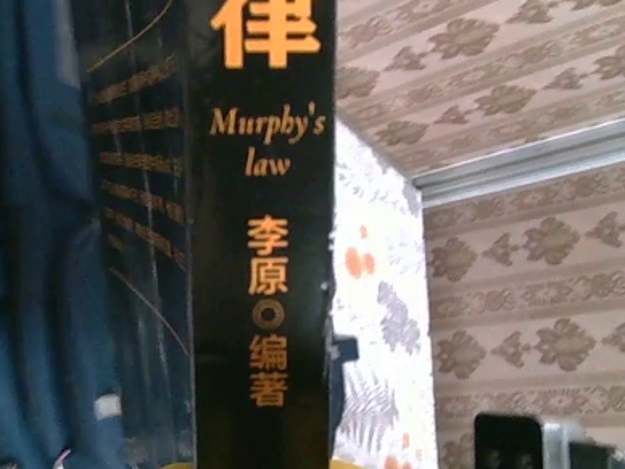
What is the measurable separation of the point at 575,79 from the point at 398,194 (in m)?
0.25

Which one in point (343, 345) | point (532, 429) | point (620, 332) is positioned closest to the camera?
point (532, 429)

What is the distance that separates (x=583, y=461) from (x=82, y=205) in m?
0.26

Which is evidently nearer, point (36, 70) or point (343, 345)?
point (36, 70)

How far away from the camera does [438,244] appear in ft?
3.18

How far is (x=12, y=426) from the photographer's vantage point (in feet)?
0.92

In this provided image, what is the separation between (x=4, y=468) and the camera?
277 millimetres

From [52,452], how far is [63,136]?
0.16 meters

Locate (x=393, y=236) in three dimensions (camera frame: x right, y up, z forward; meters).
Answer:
(0.104, -0.003, 0.833)

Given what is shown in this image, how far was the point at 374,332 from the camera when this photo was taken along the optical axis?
28.75 inches

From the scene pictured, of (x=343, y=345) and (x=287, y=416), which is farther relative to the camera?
(x=343, y=345)

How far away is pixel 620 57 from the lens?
0.73 m

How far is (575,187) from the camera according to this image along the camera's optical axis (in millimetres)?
884

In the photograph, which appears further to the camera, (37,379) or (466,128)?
(466,128)

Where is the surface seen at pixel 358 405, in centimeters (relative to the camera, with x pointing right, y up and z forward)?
(4.8, -18.1, 66.6)

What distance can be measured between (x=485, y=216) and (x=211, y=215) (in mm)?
926

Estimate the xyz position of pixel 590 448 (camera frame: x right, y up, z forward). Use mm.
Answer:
(107, -83, 250)

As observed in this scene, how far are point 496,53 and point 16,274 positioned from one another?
585 mm

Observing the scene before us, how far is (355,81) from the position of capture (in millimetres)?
751

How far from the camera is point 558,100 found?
80.5 cm

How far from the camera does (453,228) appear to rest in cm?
96.6

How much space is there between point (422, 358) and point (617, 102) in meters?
0.40

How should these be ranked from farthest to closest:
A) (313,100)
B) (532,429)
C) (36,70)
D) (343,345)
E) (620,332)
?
(620,332) → (343,345) → (36,70) → (532,429) → (313,100)
